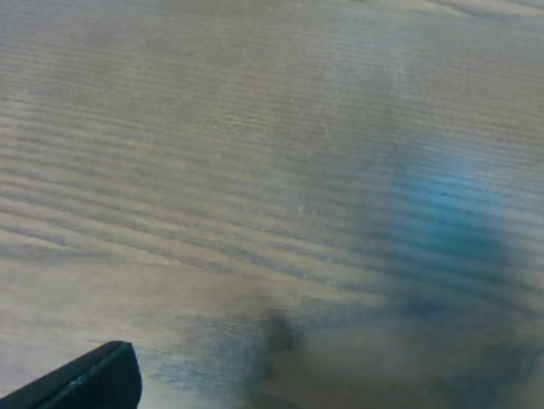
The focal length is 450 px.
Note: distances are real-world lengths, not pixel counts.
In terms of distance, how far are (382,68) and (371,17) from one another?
0.136 feet

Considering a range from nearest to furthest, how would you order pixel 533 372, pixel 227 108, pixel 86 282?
pixel 533 372
pixel 86 282
pixel 227 108

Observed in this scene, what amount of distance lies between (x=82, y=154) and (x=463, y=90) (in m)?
0.196

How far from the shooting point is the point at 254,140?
0.227 metres

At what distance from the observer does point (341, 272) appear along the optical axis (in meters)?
0.190

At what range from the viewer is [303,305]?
185 millimetres

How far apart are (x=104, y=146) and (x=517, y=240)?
0.658 feet

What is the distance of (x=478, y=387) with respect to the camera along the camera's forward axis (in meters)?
0.162

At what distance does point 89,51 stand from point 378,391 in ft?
0.761

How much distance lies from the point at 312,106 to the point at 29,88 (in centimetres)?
14.9

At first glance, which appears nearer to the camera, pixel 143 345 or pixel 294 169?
pixel 143 345

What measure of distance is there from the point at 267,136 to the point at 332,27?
8.6cm

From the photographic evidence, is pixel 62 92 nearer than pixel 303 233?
No

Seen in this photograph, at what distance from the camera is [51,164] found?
23.2 cm

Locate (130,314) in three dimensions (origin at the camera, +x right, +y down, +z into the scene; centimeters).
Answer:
(-5.6, 4.4, 19.2)

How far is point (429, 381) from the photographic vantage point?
0.165m

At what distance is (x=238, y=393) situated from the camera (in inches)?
6.80

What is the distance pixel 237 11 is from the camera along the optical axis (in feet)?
0.895

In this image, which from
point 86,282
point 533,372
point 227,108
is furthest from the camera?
point 227,108

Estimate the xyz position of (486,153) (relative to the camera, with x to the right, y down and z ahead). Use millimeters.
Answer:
(106, -26, 210)

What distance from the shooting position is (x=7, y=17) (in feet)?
0.935

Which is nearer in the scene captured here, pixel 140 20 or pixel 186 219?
pixel 186 219

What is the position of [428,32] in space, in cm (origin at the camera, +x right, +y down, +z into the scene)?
(9.1, -10.1, 25.2)
